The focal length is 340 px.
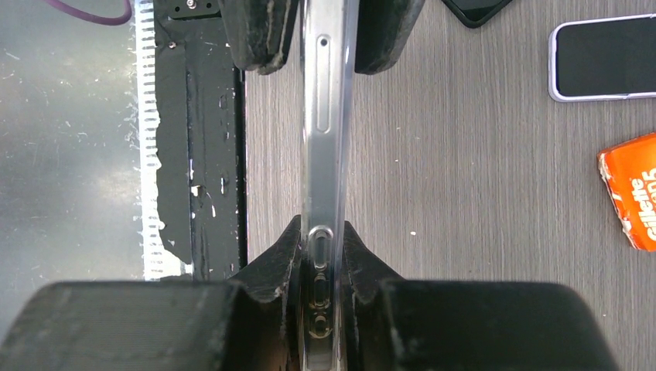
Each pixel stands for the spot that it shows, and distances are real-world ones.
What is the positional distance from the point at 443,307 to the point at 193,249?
418mm

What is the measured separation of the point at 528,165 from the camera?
34.0 centimetres

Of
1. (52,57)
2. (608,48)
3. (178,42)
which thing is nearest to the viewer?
(608,48)

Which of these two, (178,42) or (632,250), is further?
(178,42)

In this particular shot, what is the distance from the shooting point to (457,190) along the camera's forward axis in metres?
0.35

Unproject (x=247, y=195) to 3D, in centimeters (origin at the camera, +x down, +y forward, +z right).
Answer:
(1.0, 39.4, -9.8)

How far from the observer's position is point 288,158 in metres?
0.38

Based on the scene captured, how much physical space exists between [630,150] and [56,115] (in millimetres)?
648

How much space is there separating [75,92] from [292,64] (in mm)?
287

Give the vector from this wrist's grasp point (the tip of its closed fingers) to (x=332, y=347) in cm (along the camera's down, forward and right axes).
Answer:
(3.1, -5.1, 0.4)

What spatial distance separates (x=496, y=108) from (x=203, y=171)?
33.5 centimetres

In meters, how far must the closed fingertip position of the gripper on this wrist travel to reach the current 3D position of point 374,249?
0.23

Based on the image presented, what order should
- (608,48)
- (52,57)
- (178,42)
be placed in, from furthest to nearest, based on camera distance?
(52,57), (178,42), (608,48)

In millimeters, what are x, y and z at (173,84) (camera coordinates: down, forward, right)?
(-123, 400, -188)

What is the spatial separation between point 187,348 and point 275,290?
4.0cm

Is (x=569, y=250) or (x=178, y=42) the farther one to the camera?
(x=178, y=42)

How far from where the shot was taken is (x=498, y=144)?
1.131ft

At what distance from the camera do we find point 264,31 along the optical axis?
0.206 feet

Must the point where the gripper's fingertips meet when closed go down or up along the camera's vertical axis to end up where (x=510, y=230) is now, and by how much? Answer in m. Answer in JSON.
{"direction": "down", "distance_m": 0.029}

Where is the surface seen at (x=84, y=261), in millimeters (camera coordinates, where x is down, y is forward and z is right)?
(98, 431, -320)

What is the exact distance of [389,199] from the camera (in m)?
0.37

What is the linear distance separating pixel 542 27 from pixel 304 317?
1.247 ft

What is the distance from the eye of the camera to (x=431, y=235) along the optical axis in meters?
0.36

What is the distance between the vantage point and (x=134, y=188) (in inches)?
16.34

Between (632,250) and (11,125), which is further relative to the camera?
(11,125)

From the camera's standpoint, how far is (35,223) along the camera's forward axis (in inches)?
17.38

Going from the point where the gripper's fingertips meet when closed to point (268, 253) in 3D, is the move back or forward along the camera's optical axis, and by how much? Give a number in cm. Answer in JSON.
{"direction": "back", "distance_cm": 5.0}
